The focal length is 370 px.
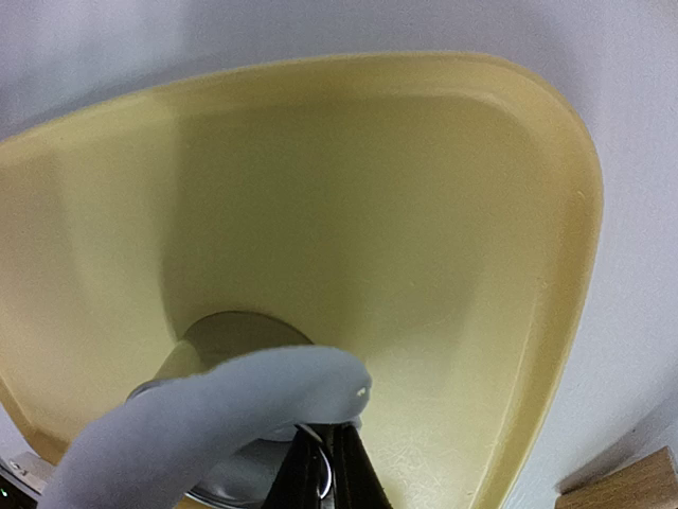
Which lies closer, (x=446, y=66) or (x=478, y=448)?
(x=446, y=66)

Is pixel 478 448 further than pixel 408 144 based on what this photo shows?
Yes

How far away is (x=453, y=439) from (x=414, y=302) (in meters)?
0.063

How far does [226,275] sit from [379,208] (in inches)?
1.92

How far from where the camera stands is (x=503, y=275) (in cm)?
9.0

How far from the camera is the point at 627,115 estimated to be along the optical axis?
2.74 inches

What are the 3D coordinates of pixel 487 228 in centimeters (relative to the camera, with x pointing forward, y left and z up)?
(8.7, -4.0, 0.7)

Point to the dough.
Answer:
(213, 415)

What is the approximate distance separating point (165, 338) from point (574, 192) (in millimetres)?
137

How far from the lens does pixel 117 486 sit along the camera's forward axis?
2.91 inches

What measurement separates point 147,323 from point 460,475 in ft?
0.452

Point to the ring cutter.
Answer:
(238, 471)

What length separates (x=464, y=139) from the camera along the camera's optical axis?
80 millimetres

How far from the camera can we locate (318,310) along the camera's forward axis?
4.09 inches

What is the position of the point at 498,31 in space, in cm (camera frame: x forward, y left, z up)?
(6.9, -4.0, 5.3)

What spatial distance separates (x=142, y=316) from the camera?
0.117m

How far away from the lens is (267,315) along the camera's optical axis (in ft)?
0.353

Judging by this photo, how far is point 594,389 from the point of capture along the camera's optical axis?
10.3 cm
